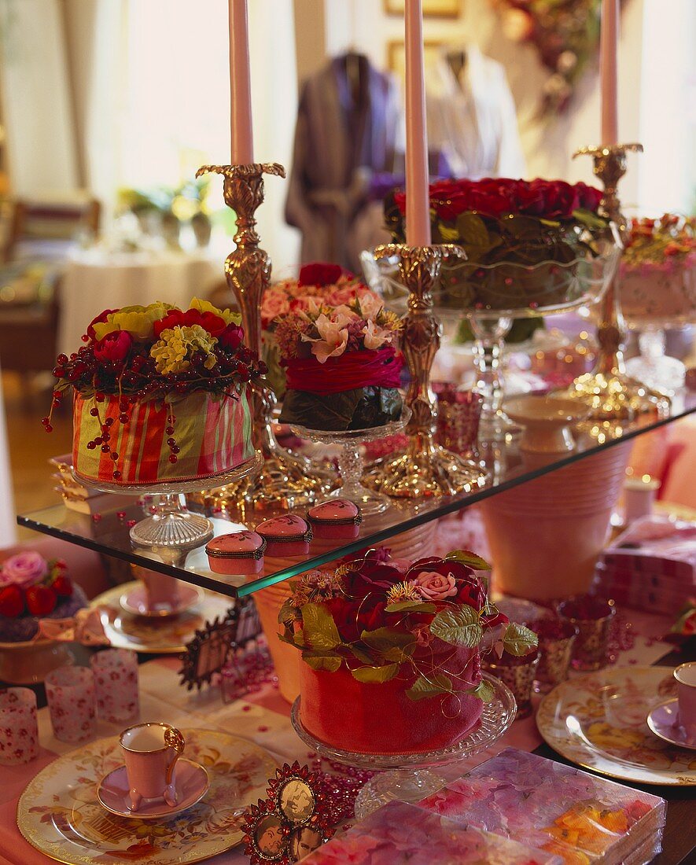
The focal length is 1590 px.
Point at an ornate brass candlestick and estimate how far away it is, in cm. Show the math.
Pixel: (248, 292)
Edges: (237, 165), (274, 508)
Size in pixels = √((274 - 237)² + (508 - 165)²) = 345 px
Physical size ≈ 40.9 cm
Distance from the camera = focal length · physical size / size in pixels = 1590 · 40.9 / 345 = 188.5 cm
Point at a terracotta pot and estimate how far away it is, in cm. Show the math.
Pixel: (555, 527)
Edges: (498, 590), (627, 442)
Size in pixels = √((627 - 498)² + (590 - 442)²) = 196 px
Physical size ≈ 28.5 cm
Distance from the camera = focal length · physical size / size in pixels = 1590 · 28.5 / 196 = 231.2 cm
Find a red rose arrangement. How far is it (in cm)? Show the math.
Pixel: (398, 621)
Edges: (278, 617), (534, 634)
Size in pixels = √((534 - 278)² + (634 - 617)²) = 257 px
Physical size ≈ 27.0 cm
Distance from the camera = focal length · physical size / size in pixels = 1590 · 27.0 / 257 = 167.0 cm
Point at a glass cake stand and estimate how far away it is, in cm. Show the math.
Pixel: (415, 764)
Edges: (322, 756), (513, 719)
Size in pixels = √((513 - 322)² + (756 - 719)²) = 195 px
Physical size ≈ 21.4 cm
Distance from the camera = focal length · physical size / size in pixels = 1590 · 21.4 / 195 = 174.5 cm
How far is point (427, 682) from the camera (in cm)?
164.7
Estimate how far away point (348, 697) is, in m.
1.67
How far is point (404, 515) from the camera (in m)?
1.83
